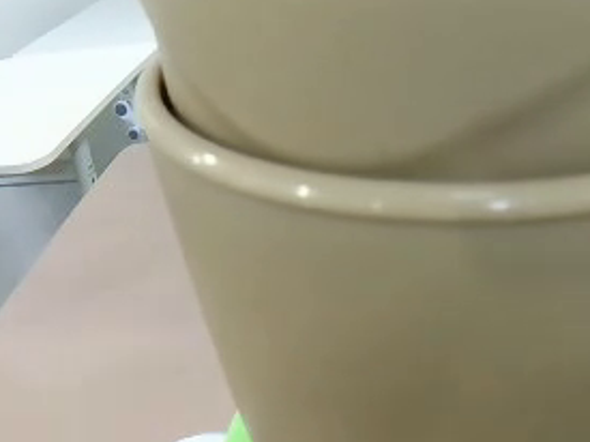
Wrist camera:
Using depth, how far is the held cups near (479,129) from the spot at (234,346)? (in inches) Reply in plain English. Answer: distance from the held cups near (479,129) to the spot at (234,346) is roughly 1.6 inches
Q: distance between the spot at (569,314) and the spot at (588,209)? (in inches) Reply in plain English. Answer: The real-world distance between the spot at (569,314) and the spot at (588,209) is approximately 0.4 inches.
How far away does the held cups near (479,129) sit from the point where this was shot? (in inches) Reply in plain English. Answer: From the viewpoint of this photo, the held cups near (479,129) are 2.4 inches away.
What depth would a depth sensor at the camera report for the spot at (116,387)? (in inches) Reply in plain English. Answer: The depth of the spot at (116,387) is 23.7 inches.
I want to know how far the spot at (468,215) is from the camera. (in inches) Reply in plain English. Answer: Looking through the camera, the spot at (468,215) is about 2.5 inches away.
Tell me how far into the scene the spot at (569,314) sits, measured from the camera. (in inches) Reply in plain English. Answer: The picture puts the spot at (569,314) at a depth of 2.6 inches.
